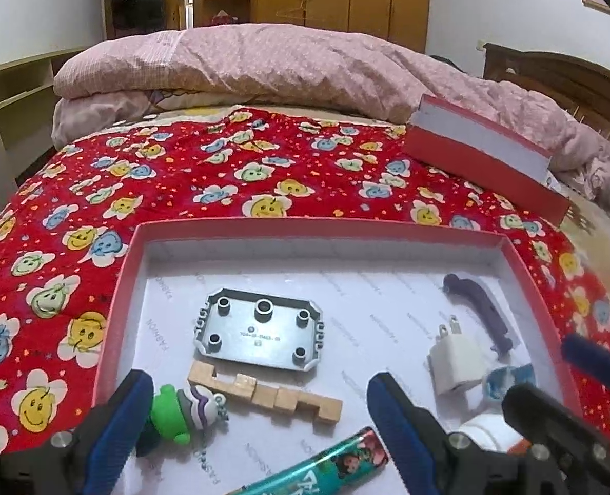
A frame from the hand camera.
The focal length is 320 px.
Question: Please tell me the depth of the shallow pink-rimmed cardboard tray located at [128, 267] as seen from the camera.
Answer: 15.3 cm

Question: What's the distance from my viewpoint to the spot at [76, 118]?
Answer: 54.7 cm

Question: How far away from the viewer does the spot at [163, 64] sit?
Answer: 54.6 cm

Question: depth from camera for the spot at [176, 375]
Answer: 14.3 cm

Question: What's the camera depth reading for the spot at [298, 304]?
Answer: 18.0 cm

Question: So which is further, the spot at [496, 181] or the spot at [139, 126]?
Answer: the spot at [139, 126]

